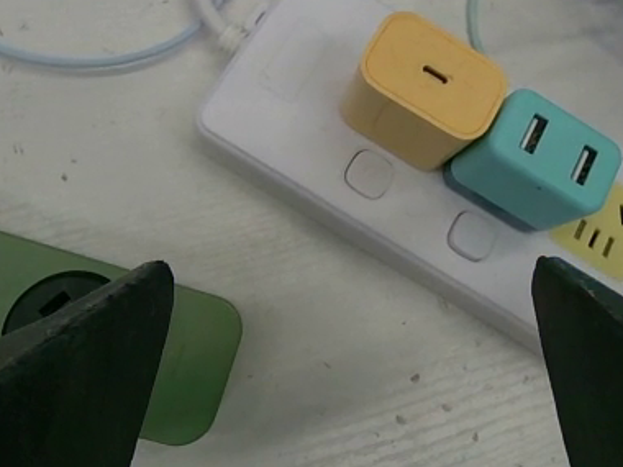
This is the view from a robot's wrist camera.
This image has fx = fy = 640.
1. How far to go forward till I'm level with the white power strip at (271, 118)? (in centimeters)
Roughly 7.3 centimetres
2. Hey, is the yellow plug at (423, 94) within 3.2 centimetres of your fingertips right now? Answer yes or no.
No
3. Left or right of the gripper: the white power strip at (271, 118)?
Left
